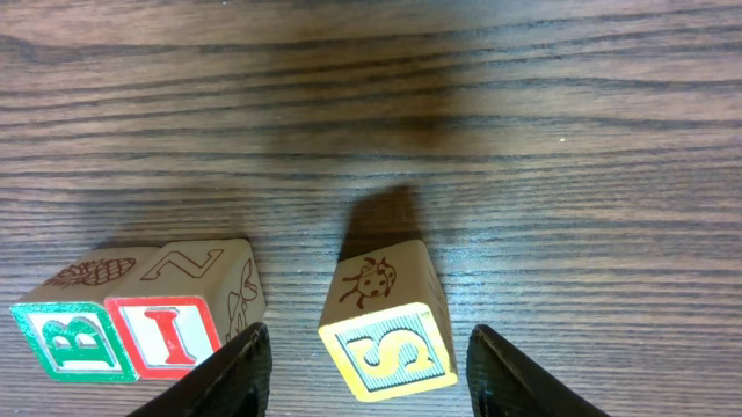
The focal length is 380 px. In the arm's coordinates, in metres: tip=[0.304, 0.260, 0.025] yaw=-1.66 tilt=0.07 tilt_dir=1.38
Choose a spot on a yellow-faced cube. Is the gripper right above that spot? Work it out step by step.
Yellow-faced cube: pixel (385, 322)
Where the gripper would land: (367, 342)
Error right in the picture ≈ 0.004 m
Error up in the picture ≈ 0.006 m
Picture right, in the arm's axes = (cos(yaw), sin(yaw)) = (cos(-1.66), sin(-1.66)) = (-0.089, -0.996)
Picture up, in the arm's axes = (-sin(yaw), cos(yaw)) = (0.996, -0.089)
Move = error right · picture right + error up · picture up = 0.004 · (-0.089, -0.996) + 0.006 · (0.996, -0.089) = (0.006, -0.005) m
Goal = tip + move = (0.304, 0.260) + (0.006, -0.005) = (0.310, 0.255) m
Distance to move = √(0.006² + (-0.005)²) = 0.008 m
Lined up (within 0.02 m)? 0.008 < 0.02, so yes
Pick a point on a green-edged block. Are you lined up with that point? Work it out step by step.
Green-edged block: pixel (67, 329)
Where the gripper would land: (367, 342)
Error right in the picture ≈ -0.085 m
Error up in the picture ≈ -0.005 m (as if seen from straight overhead; perspective puts the point's pixel above the landing spot)
Picture right, in the arm's axes = (cos(yaw), sin(yaw)) = (cos(-1.66), sin(-1.66)) = (-0.089, -0.996)
Picture up, in the arm's axes = (-sin(yaw), cos(yaw)) = (0.996, -0.089)
Move = error right · picture right + error up · picture up = -0.085 · (-0.089, -0.996) + (-0.005) · (0.996, -0.089) = (0.003, 0.085) m
Goal = tip + move = (0.304, 0.260) + (0.003, 0.085) = (0.307, 0.345) m
Distance to move = √(0.003² + 0.085²) = 0.085 m
Lined up (within 0.02 m)? 0.085 ≥ 0.02, so no
